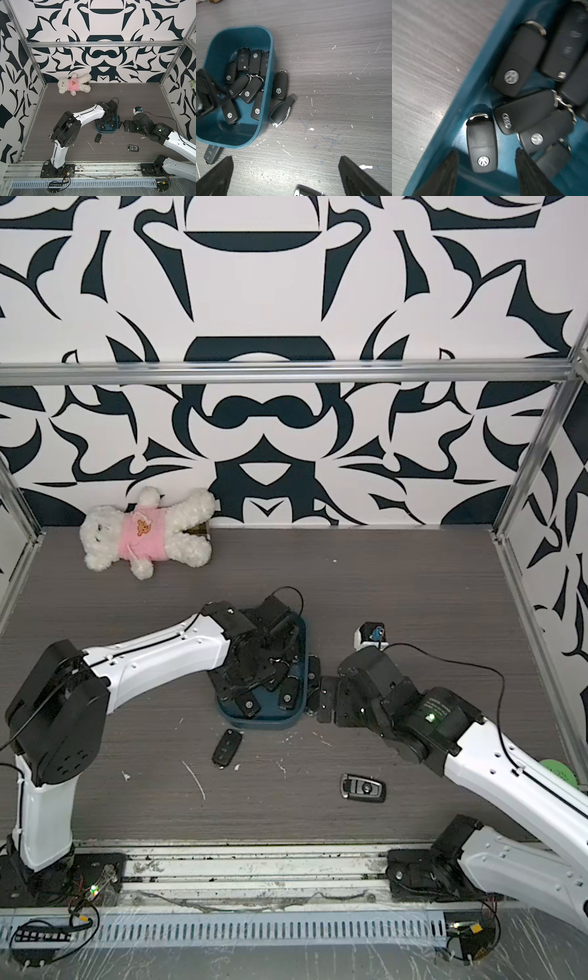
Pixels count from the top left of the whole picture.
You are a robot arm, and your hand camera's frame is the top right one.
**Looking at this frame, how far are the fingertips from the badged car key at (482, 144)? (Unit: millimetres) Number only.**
20

